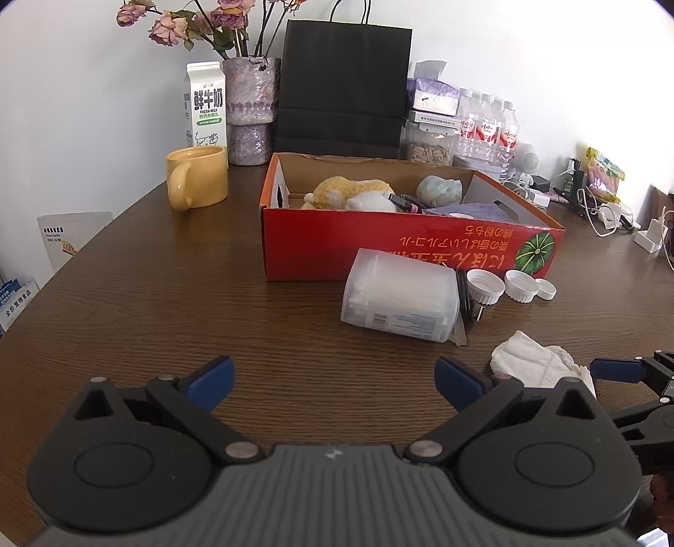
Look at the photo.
> i need the depth for the black paper bag at (344, 83)
A: 134.6 cm B: 84.6 cm C: 33.5 cm D: 53.2 cm
D
> Between the black paper bag at (344, 83) and the milk carton at (206, 104), how far is it?
A: 62.5 cm B: 41.2 cm C: 27.1 cm D: 17.9 cm
C
> In this picture, how far from the camera is the flower vase at (250, 110)?
A: 77.5 cm B: 54.7 cm
B
> Length of the straight line joining the tissue at (534, 362) and pixel (168, 290)?
A: 44.9 cm B: 22.1 cm C: 31.5 cm D: 64.1 cm
C
> Along the viewing direction, how far away is the yellow mug at (197, 177)?
A: 80.0 cm B: 39.1 cm
B
> I'd like the distance from the camera to pixel (124, 236).
A: 15.7 cm B: 7.2 cm C: 33.9 cm
C
> How far does the milk carton at (206, 104) lie from the point of view of this shot?
A: 85.1 cm B: 146.0 cm C: 28.9 cm D: 49.6 cm
D
